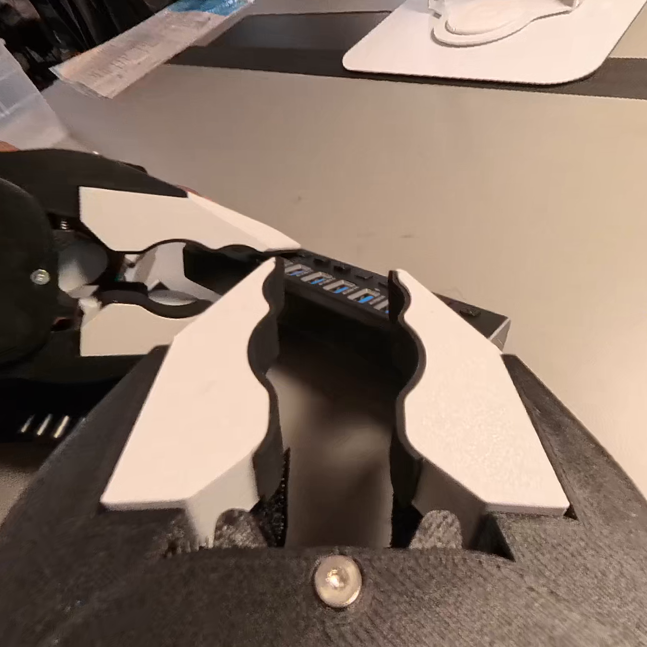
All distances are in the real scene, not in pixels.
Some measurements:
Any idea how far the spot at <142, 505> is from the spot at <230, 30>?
65.3 centimeters.
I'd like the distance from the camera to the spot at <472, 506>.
6.5 centimeters.
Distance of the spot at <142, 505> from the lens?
6.5 centimeters.
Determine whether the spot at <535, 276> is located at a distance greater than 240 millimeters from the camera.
Nope.
